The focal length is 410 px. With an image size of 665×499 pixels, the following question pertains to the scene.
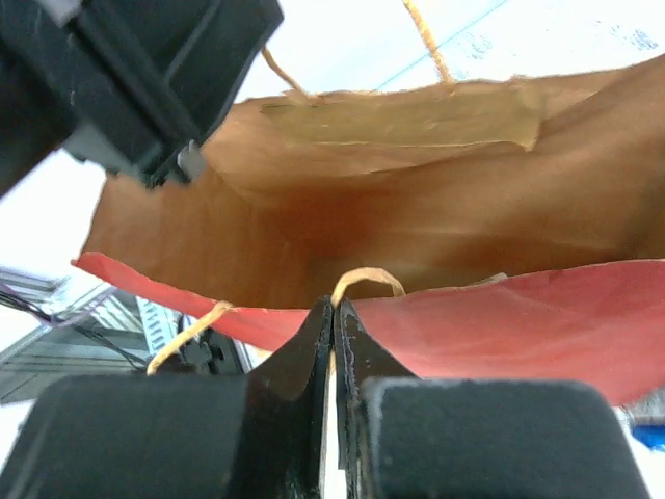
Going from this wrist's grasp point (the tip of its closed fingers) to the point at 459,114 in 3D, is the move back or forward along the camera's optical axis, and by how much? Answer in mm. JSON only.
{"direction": "forward", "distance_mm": 51}

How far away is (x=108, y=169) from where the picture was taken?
5.00 inches

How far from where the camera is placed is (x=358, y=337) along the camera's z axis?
0.328ft

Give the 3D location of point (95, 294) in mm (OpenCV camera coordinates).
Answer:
(-357, 60, 597)

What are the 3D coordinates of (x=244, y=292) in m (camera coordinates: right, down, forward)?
(-0.066, 0.028, 0.293)

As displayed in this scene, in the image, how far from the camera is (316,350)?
0.09 metres

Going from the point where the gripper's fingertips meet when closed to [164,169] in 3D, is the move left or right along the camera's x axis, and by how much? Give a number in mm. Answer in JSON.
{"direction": "left", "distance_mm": 48}

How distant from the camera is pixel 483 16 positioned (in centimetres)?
50.7

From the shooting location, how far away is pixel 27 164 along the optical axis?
0.10 metres

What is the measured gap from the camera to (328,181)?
0.27 m

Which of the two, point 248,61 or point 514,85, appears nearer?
point 248,61

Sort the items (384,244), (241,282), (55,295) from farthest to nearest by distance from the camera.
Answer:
(55,295) → (384,244) → (241,282)

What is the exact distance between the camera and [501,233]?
27.4cm

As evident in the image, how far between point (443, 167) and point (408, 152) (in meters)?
0.03

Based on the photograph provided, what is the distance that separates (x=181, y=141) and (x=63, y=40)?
0.04m

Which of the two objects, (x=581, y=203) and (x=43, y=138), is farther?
(x=581, y=203)

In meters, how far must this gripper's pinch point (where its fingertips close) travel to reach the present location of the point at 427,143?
0.11

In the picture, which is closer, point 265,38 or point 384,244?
point 265,38

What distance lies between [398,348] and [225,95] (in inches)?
4.72

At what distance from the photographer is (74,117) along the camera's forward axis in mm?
96

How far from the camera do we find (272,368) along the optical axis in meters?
0.08

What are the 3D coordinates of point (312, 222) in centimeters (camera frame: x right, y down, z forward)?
(-1.9, -2.4, 31.7)

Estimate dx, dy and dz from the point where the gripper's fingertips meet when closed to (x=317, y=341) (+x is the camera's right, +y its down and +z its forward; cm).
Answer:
(-0.4, 0.2, -5.2)

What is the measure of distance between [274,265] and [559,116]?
21.4 centimetres

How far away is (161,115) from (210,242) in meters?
0.16

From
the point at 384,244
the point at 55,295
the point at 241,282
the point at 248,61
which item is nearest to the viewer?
the point at 248,61

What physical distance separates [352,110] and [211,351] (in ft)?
1.22
